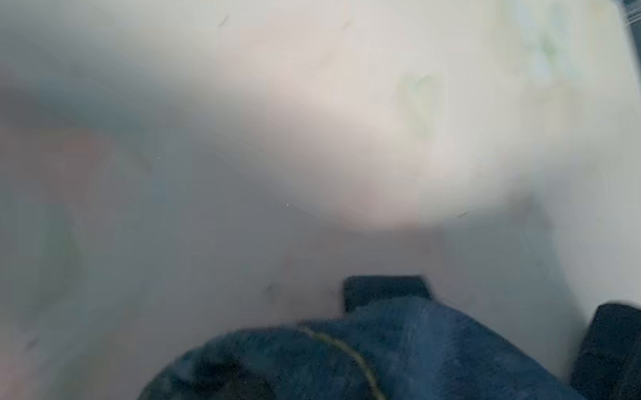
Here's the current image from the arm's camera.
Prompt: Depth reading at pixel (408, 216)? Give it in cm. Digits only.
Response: 26.1

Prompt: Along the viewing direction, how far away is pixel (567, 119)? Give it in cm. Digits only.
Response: 38.3

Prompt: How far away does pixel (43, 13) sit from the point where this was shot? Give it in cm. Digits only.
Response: 18.0

